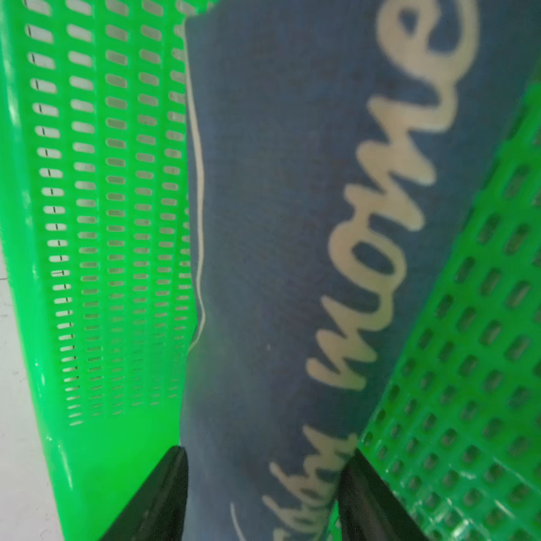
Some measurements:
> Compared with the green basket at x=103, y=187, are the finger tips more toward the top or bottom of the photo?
bottom
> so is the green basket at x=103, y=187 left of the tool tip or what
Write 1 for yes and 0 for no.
1
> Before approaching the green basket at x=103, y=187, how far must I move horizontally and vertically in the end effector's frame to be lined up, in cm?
left by 6.9 centimeters and up by 6.3 centimeters
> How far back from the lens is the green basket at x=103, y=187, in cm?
12.8 centimeters
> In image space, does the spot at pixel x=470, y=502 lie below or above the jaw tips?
below
